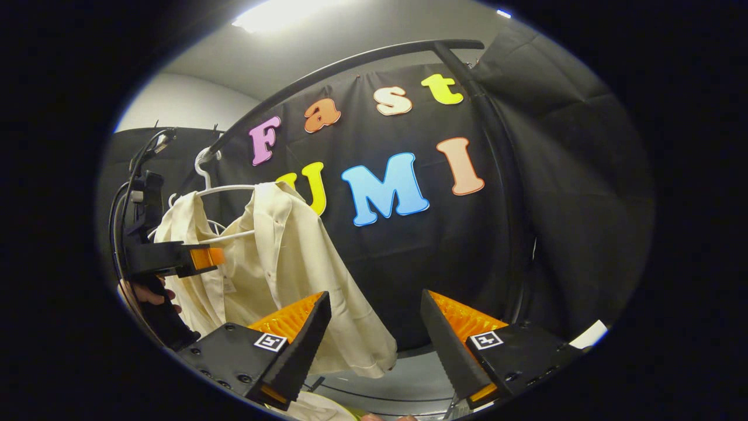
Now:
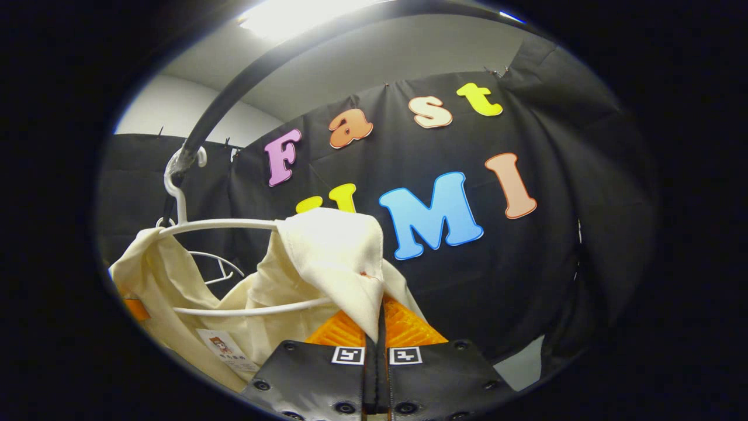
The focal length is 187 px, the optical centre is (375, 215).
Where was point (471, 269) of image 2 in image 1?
[420, 236]
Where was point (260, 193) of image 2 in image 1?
[245, 171]
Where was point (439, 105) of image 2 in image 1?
[402, 95]
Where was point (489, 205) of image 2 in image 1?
[437, 182]
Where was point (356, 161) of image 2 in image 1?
[325, 143]
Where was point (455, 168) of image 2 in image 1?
[407, 150]
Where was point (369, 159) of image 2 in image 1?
[335, 142]
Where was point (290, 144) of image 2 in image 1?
[271, 129]
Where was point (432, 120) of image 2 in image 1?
[392, 108]
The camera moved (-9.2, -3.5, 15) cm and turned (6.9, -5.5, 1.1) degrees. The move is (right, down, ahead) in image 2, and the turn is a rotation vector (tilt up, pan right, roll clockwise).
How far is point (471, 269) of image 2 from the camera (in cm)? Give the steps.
Same point in image 1: (420, 236)
Lens distortion: too large to triangulate
Depth by eye ~ 62.9 cm
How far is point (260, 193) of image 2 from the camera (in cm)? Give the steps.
Same point in image 1: (245, 171)
Lens distortion: too large to triangulate
Depth by eye ~ 89.9 cm
